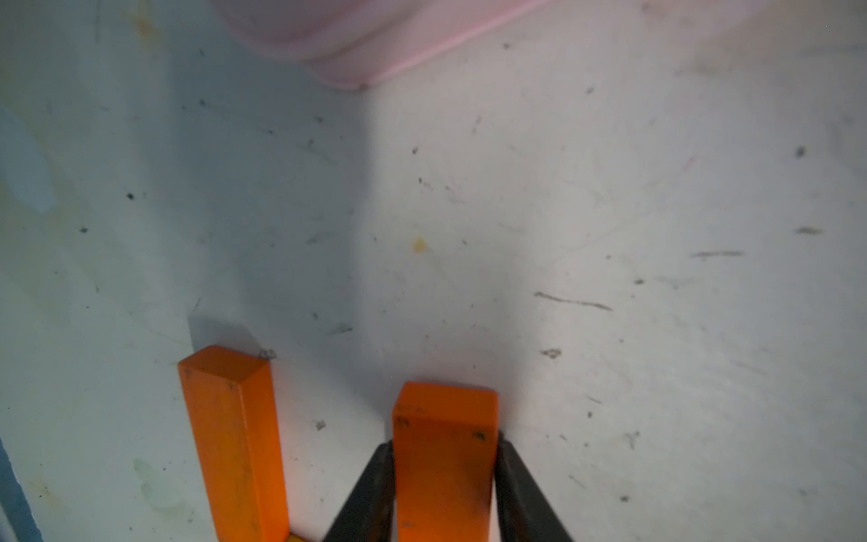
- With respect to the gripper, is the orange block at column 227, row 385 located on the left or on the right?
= left
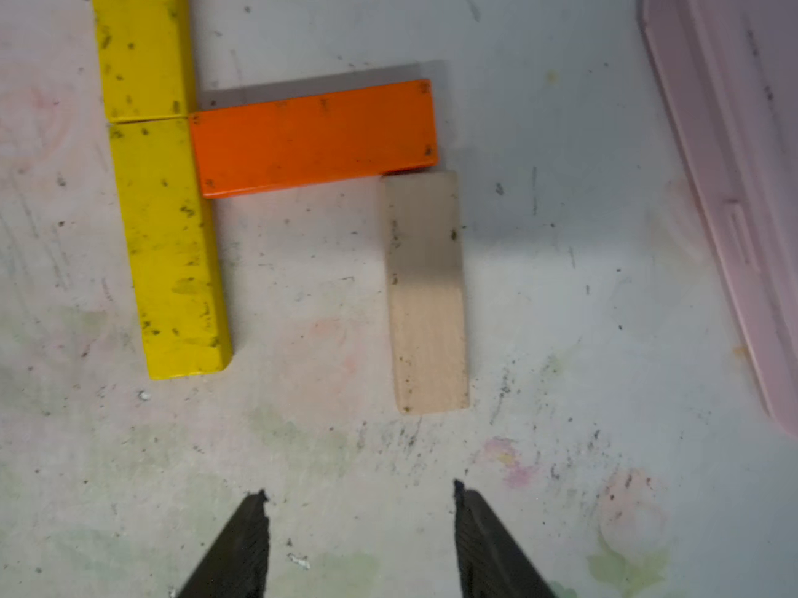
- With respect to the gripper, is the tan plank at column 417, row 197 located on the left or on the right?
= right
